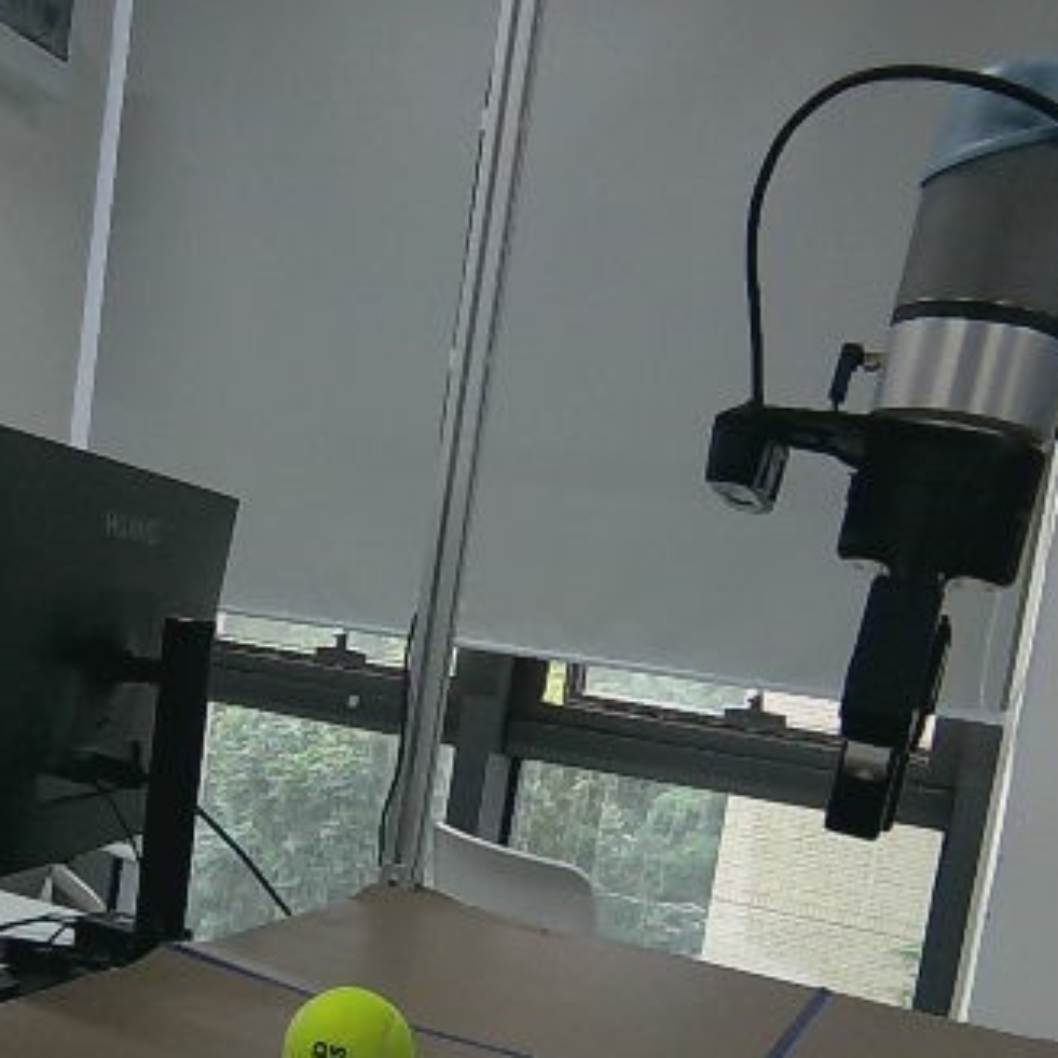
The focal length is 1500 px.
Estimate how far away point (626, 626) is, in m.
2.505
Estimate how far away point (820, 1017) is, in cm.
113.7
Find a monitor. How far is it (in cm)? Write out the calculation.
Pixel: (66, 587)
Edges: (28, 867), (102, 457)
Apparent span = sqrt((102 - 28)**2 + (867 - 457)**2) = 417 px
Actual span ~ 31.3 cm
Distance from the camera = focal length * actual span / apparent span = 1500 * 31.3 / 417 = 112.6 cm
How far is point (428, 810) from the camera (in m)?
1.386
